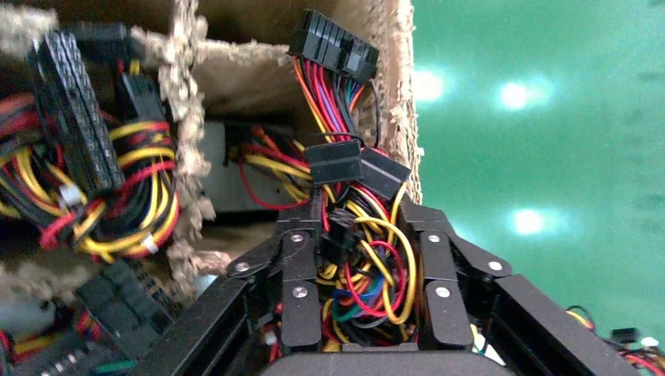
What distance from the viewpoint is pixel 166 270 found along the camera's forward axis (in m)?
0.153

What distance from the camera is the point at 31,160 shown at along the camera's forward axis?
0.134 metres

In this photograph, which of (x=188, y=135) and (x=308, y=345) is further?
(x=188, y=135)

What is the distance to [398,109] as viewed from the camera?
182 millimetres

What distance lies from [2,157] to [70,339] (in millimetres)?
73

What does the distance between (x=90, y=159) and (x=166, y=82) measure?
1.91 inches

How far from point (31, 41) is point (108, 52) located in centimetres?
2.5

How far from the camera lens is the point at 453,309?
0.263ft

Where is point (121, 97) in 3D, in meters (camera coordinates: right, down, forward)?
(-0.090, -0.040, 0.142)

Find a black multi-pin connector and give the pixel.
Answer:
[333,41]

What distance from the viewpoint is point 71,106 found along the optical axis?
0.380 ft

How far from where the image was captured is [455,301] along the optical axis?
3.23 inches

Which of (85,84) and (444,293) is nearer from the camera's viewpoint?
(444,293)

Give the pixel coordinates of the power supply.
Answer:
(235, 176)

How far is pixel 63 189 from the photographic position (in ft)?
0.401

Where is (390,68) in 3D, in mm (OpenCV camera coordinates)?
(30, -67, 186)

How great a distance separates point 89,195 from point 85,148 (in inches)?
0.68

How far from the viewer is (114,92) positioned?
0.145 metres
